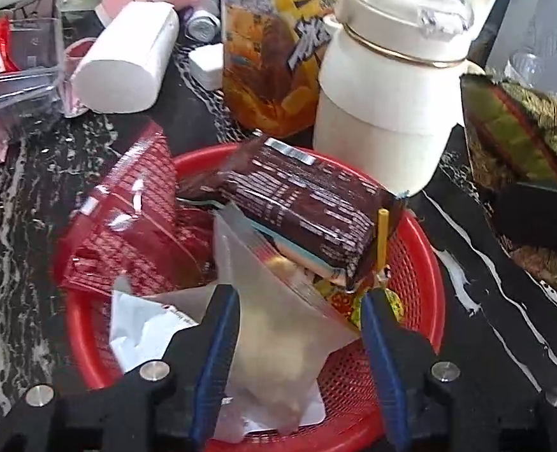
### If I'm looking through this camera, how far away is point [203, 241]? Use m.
0.184 metres.

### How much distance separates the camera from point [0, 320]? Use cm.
20.4 centimetres.

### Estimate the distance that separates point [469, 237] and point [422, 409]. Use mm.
229 millimetres.

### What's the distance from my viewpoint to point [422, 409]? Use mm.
72 millimetres.

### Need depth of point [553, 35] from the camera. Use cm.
45.1 centimetres.

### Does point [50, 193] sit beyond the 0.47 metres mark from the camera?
No.

